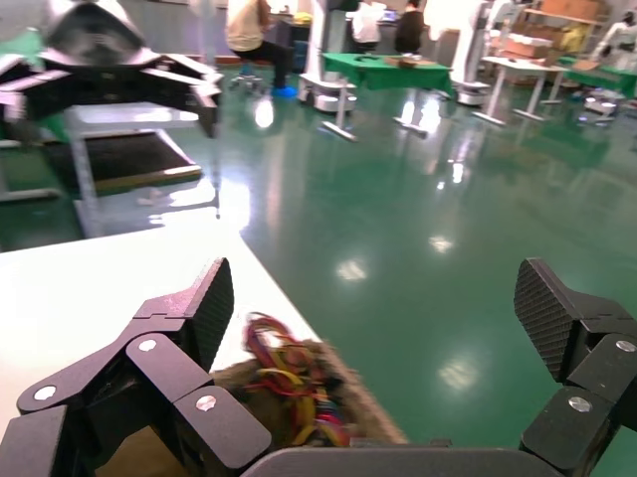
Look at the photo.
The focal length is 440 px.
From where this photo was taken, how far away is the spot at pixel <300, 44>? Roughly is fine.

approx. 5.6 m

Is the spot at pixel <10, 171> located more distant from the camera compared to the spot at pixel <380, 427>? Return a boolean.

true

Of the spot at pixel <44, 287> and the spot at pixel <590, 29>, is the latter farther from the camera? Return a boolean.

true

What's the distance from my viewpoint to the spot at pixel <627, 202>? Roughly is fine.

approx. 3.4 m

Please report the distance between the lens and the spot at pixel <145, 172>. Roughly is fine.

approx. 1.9 m

